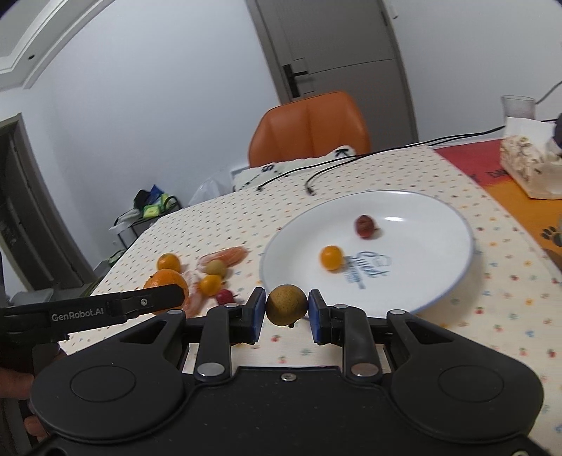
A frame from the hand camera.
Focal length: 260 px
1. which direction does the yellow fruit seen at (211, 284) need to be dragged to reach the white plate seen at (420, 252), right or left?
right
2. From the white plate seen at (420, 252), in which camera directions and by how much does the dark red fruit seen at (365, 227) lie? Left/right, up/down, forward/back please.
left by 5 centimeters, up by 3 centimeters, forward by 4 centimeters
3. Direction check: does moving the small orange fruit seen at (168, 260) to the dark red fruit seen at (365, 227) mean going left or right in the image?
right
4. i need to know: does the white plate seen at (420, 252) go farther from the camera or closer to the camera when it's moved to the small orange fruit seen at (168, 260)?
farther
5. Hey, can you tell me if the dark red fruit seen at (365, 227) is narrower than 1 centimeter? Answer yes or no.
no
